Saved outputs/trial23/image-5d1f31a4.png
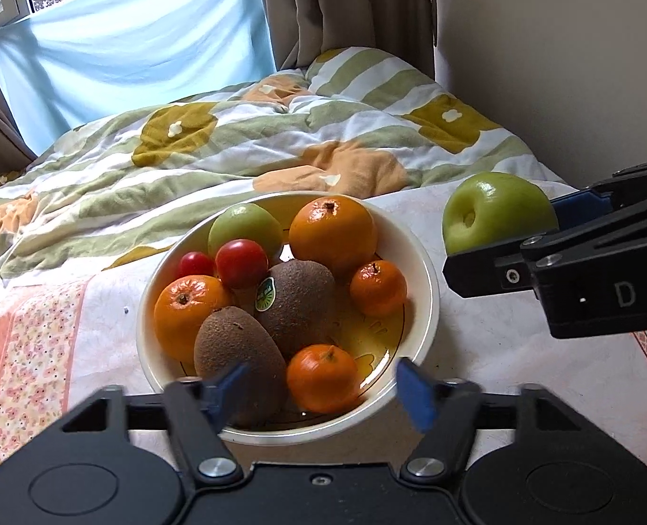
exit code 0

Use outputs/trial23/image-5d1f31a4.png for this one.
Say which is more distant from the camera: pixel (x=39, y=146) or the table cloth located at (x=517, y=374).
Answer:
pixel (x=39, y=146)
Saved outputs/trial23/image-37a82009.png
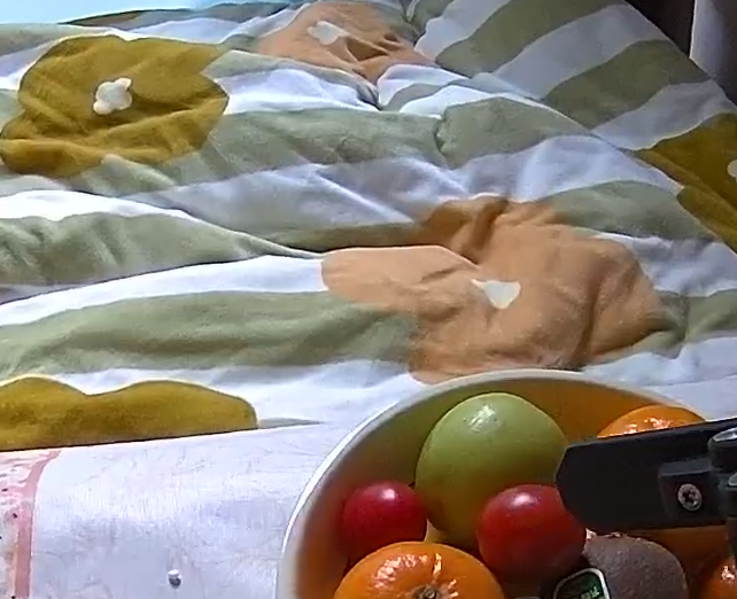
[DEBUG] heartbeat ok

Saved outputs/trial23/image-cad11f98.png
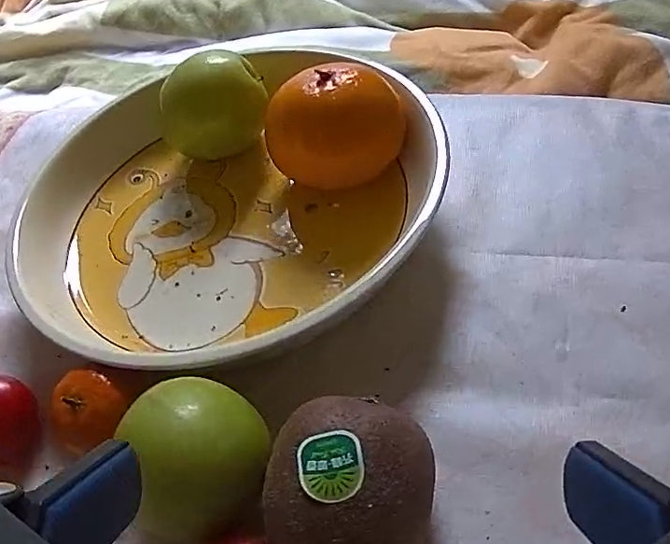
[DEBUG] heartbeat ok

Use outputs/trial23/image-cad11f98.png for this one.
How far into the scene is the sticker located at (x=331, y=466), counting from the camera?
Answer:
around 7.5 inches
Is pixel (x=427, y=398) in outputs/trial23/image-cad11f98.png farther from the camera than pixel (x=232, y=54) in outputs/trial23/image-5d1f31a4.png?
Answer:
no
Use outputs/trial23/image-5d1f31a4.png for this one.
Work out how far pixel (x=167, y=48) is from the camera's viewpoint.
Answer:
around 44.3 inches
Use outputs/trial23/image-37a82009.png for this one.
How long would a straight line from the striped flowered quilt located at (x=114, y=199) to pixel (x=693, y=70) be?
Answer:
around 28.9 inches
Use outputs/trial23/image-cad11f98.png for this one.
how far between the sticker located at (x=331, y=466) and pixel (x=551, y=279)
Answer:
around 5.2 inches
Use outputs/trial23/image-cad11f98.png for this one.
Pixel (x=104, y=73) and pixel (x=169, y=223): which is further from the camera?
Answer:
pixel (x=104, y=73)
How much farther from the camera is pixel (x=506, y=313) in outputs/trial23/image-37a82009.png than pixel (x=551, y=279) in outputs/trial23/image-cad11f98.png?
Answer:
16.8 inches
